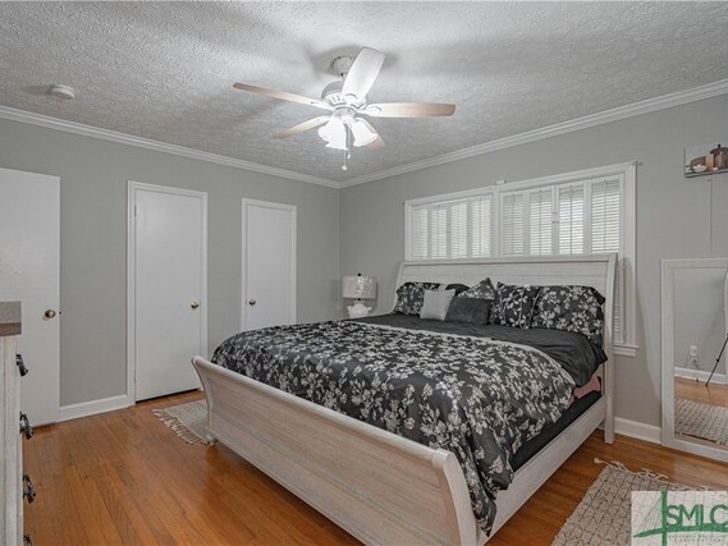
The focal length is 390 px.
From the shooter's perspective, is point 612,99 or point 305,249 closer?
point 612,99

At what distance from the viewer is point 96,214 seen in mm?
3470

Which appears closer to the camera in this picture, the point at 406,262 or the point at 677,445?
the point at 677,445

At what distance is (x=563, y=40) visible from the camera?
2.18 m

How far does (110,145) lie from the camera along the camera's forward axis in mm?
3551

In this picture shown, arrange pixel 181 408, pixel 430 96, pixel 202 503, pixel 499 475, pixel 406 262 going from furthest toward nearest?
pixel 406 262 → pixel 181 408 → pixel 430 96 → pixel 202 503 → pixel 499 475

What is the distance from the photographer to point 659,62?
7.98 ft

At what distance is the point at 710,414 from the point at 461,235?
242 cm

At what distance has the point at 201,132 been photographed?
11.6 ft

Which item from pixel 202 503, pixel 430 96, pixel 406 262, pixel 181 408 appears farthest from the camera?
pixel 406 262

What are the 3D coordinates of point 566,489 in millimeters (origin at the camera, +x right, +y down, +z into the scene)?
(1184, 1270, 2305)

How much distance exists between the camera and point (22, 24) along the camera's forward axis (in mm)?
1987

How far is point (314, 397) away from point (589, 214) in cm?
278

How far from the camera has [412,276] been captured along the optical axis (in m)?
4.46

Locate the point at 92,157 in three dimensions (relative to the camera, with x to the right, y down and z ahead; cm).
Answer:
(-248, -105, 345)

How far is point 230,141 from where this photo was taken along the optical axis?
3779mm

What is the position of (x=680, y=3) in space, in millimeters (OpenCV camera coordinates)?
(1518, -1299, 1905)

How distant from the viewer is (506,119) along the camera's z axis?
3281 mm

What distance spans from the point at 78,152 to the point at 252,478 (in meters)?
3.16

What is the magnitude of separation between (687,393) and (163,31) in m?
4.13

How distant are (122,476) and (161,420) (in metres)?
0.95

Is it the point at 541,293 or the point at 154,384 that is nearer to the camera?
the point at 541,293

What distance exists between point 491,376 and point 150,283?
11.1 ft
